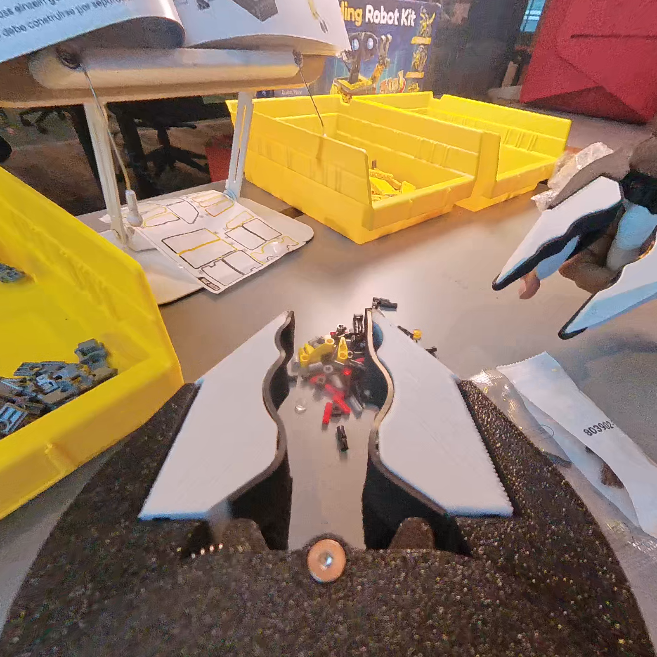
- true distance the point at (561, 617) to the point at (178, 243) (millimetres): 376
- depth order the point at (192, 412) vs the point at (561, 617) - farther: point at (192, 412)
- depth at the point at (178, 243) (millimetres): 347
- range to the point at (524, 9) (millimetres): 805
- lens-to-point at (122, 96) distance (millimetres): 243
